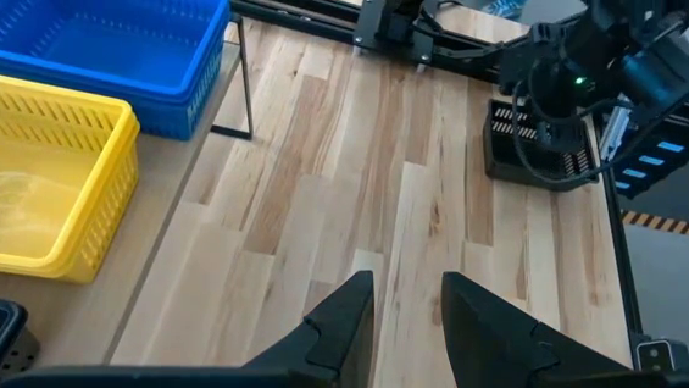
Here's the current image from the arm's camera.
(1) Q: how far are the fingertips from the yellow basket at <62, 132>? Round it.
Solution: 12 inches
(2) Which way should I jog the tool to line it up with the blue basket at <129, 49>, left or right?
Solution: left
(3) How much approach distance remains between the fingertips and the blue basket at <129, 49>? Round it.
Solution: 11 inches
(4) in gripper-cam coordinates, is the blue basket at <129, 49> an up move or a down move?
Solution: up
